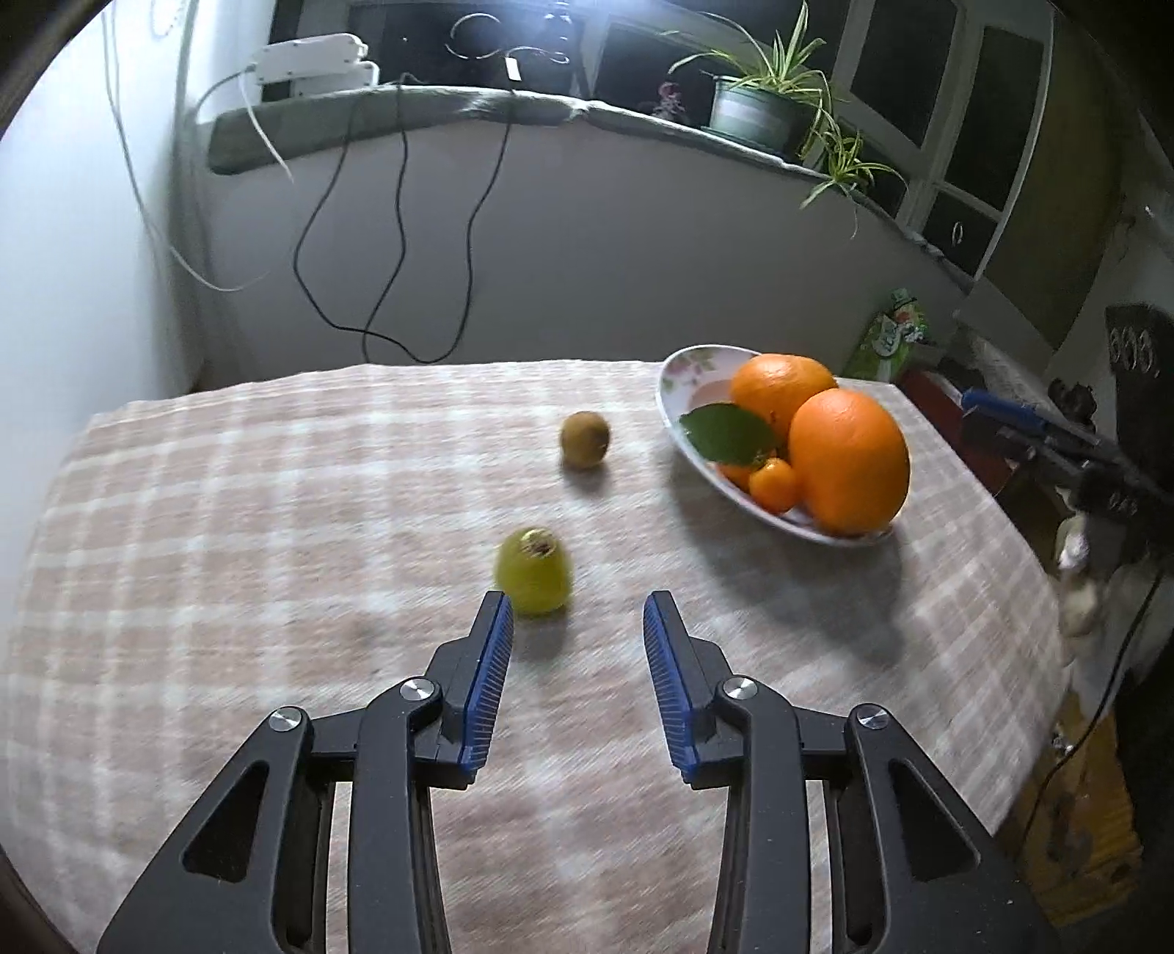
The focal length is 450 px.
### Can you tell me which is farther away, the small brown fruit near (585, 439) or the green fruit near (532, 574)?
the small brown fruit

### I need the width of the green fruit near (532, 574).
~3 cm

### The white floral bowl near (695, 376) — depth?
~29 cm

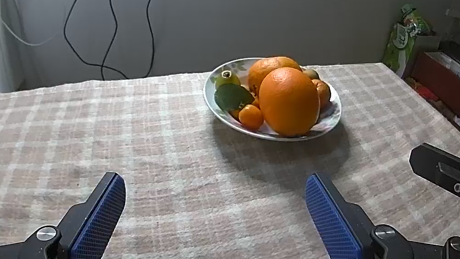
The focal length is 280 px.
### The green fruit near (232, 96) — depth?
~32 cm

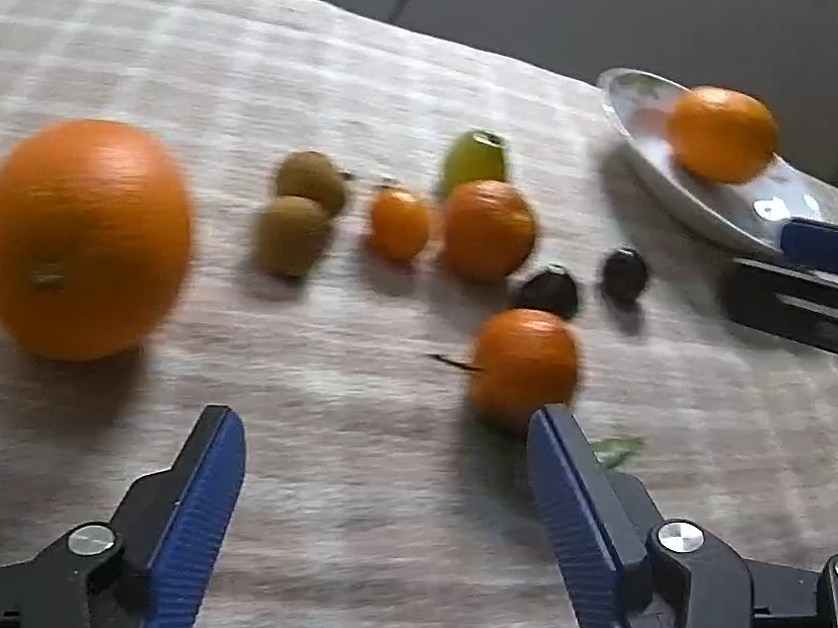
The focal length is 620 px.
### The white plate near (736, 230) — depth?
~28 cm

